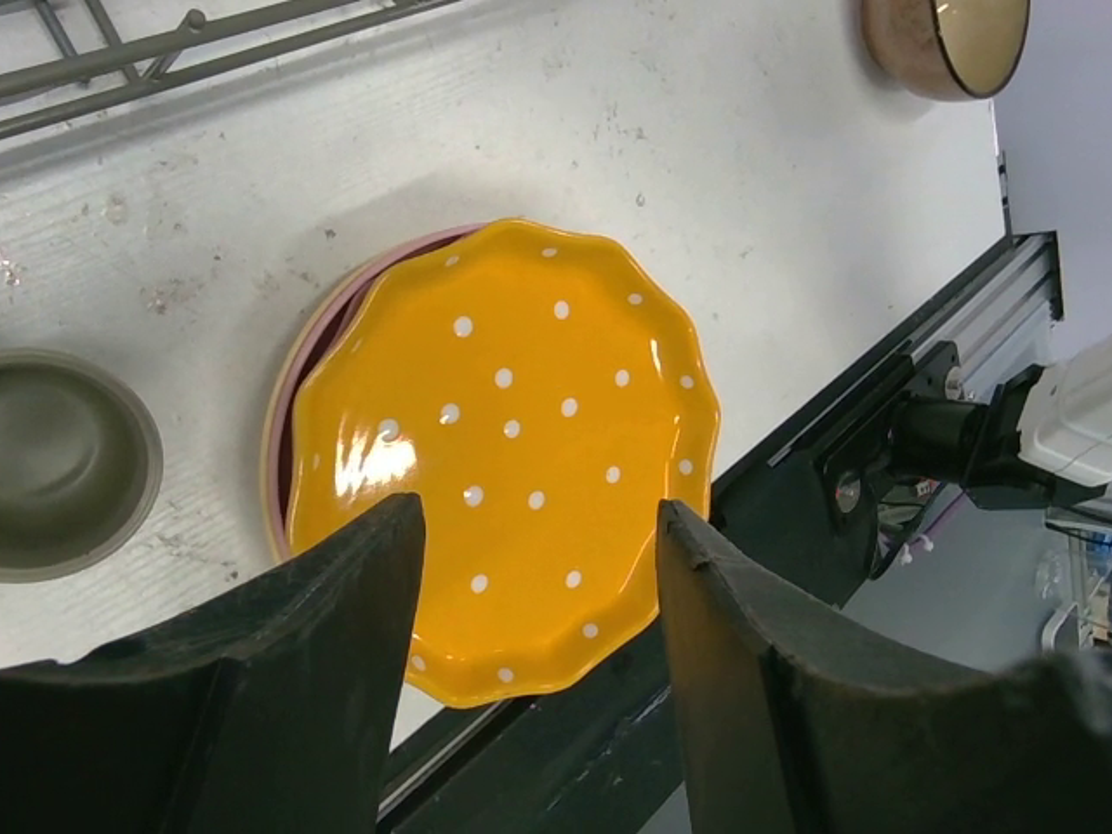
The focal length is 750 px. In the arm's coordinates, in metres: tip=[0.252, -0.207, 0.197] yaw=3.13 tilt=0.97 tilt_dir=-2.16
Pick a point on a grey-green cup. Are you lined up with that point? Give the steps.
Grey-green cup: at (18, 447)
Spot straight below the gripper: (305, 436)
Error right in the picture ≈ -0.080 m
Error up in the picture ≈ -0.002 m
Picture right, in the arm's axes = (cos(yaw), sin(yaw)) = (cos(3.13), sin(3.13)) = (-1.000, 0.012)
Picture up, in the arm's axes = (-sin(yaw), cos(yaw)) = (-0.012, -1.000)
Move = error right × picture right + error up × picture up = -0.080 × (-1.000, 0.012) + (-0.002) × (-0.012, -1.000) = (0.080, 0.001) m
Goal = tip + move = (0.252, -0.207) + (0.080, 0.001) = (0.332, -0.206) m
Distance to move = √(0.080² + 0.001²) = 0.080 m
Lined up (within 0.02 m)? 0.080 ≥ 0.02, so no
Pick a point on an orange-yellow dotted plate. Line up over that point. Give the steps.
Orange-yellow dotted plate: at (509, 398)
Spot straight below the gripper: (305, 436)
Error right in the picture ≈ 0.085 m
Error up in the picture ≈ 0.008 m
Picture right, in the arm's axes = (cos(yaw), sin(yaw)) = (cos(3.13), sin(3.13)) = (-1.000, 0.012)
Picture up, in the arm's axes = (-sin(yaw), cos(yaw)) = (-0.012, -1.000)
Move = error right × picture right + error up × picture up = 0.085 × (-1.000, 0.012) + 0.008 × (-0.012, -1.000) = (-0.085, -0.007) m
Goal = tip + move = (0.252, -0.207) + (-0.085, -0.007) = (0.167, -0.214) m
Distance to move = √((-0.085)² + (-0.007)²) = 0.085 m
Lined up already (within 0.02 m)? 0.085 ≥ 0.02, so no
